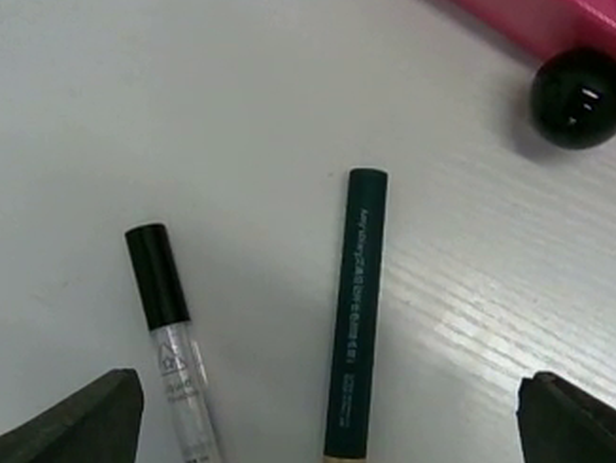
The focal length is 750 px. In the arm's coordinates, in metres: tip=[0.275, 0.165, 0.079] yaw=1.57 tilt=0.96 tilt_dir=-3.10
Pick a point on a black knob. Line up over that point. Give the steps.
Black knob: at (582, 89)
Spot straight below the gripper: (350, 376)
Error right in the picture ~ 0.069 m
Error up in the picture ~ 0.083 m
Picture right, in the arm's axes = (cos(yaw), sin(yaw)) = (cos(1.57), sin(1.57)) = (0.001, 1.000)
Picture up, in the arm's axes = (-sin(yaw), cos(yaw)) = (-1.000, 0.001)
Move = error right * picture right + error up * picture up = 0.069 * (0.001, 1.000) + 0.083 * (-1.000, 0.001) = (-0.083, 0.069) m
New position = tip + move = (0.275, 0.165) + (-0.083, 0.069) = (0.192, 0.234) m
Length of the move = sqrt((-0.083)**2 + 0.069**2) = 0.108 m
Already lined up (within 0.02 m)? 0.108 >= 0.02, so no
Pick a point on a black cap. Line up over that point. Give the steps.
Black cap: at (163, 297)
Spot straight below the gripper: (350, 376)
Error right in the picture ~ -0.060 m
Error up in the picture ~ 0.026 m
Picture right, in the arm's axes = (cos(yaw), sin(yaw)) = (cos(1.57), sin(1.57)) = (0.001, 1.000)
Picture up, in the arm's axes = (-sin(yaw), cos(yaw)) = (-1.000, 0.001)
Move = error right * picture right + error up * picture up = -0.060 * (0.001, 1.000) + 0.026 * (-1.000, 0.001) = (-0.026, -0.060) m
New position = tip + move = (0.275, 0.165) + (-0.026, -0.060) = (0.249, 0.105) m
Length of the move = sqrt((-0.026)**2 + (-0.060)**2) = 0.065 m
Already lined up (within 0.02 m)? 0.065 >= 0.02, so no
